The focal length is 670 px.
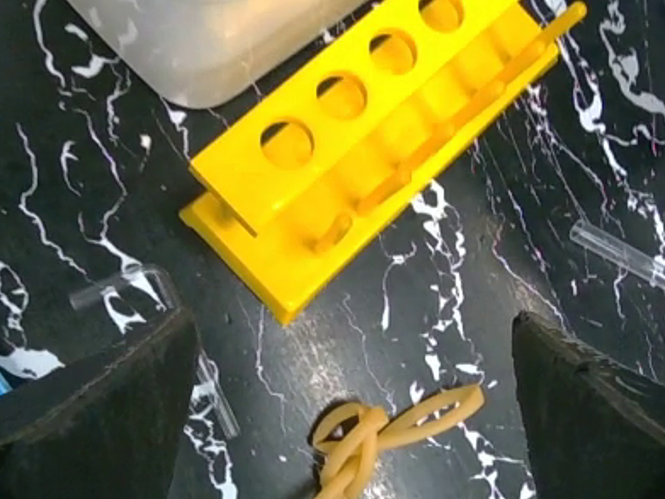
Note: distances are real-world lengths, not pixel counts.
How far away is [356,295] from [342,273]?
0.01m

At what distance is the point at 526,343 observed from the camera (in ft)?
0.45

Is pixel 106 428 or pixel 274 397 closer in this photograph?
pixel 106 428

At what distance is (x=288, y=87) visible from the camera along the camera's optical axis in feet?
0.89

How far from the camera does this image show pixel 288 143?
0.27 meters

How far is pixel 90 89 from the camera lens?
34.4 cm

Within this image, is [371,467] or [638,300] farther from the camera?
[638,300]

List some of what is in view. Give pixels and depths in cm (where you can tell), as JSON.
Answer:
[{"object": "yellow rack", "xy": [392, 113]}, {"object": "loose tube", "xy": [626, 259], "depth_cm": 39.4}]

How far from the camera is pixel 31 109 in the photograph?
33.6 centimetres

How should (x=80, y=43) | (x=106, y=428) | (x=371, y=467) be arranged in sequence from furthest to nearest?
(x=80, y=43) > (x=371, y=467) > (x=106, y=428)

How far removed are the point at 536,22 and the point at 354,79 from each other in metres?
0.19

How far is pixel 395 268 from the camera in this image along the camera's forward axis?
0.36 metres

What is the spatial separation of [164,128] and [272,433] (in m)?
0.17

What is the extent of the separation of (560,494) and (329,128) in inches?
7.40

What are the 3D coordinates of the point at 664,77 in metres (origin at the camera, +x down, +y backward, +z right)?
(-0.113, -0.424, 0.218)

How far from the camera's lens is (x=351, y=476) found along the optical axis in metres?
0.32

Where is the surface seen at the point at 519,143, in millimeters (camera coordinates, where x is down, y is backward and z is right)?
(-63, -393, 112)

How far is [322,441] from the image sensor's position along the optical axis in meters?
0.33
